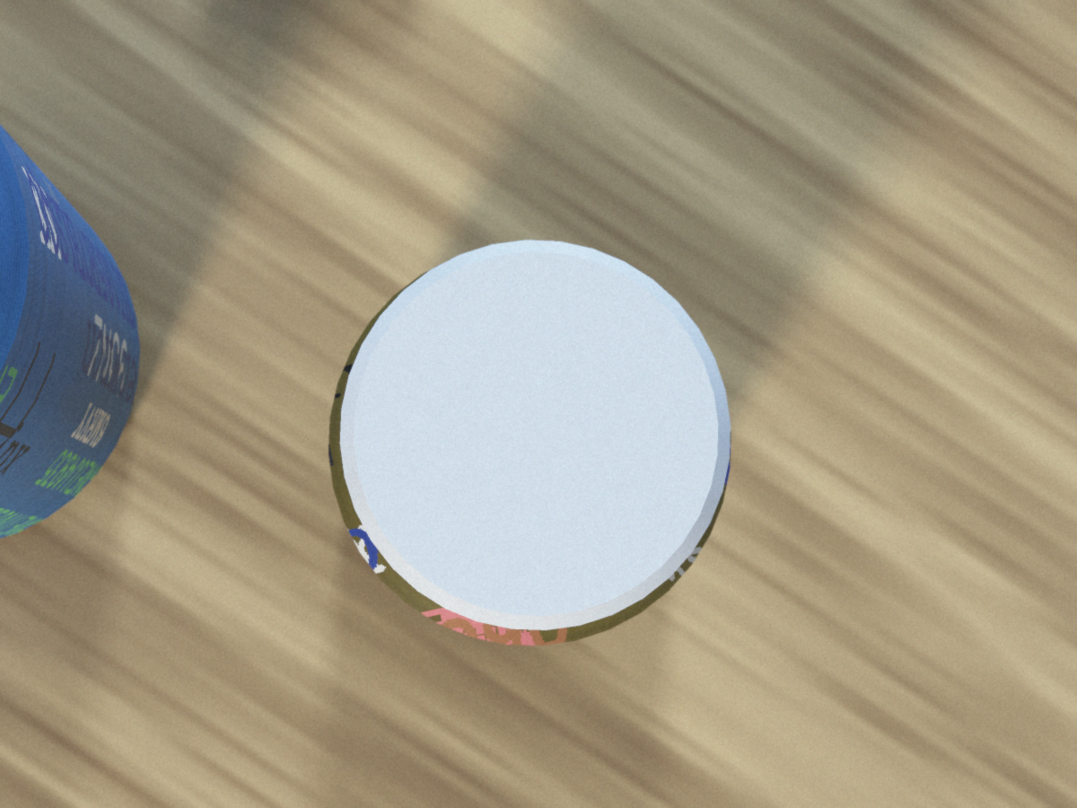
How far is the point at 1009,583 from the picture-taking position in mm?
432

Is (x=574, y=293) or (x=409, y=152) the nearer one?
(x=574, y=293)

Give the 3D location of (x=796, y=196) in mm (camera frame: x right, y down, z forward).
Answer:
(49, -39, 436)

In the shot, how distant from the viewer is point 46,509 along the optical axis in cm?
40.9

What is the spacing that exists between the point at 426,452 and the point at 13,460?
0.07m

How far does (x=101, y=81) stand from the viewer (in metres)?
0.43

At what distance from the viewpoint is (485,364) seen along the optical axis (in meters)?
0.33

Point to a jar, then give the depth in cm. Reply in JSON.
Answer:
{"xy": [530, 443], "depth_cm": 32.7}

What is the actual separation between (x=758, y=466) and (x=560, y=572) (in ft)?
0.37

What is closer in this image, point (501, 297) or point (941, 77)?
point (501, 297)

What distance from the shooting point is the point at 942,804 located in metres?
0.43

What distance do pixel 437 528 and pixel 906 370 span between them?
139 mm

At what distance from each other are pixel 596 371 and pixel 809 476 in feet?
0.37

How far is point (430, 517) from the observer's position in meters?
0.33

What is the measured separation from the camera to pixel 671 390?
0.33 m

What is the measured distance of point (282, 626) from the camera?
0.42m

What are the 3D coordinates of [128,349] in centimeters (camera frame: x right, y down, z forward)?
(-7.2, -1.0, 40.7)
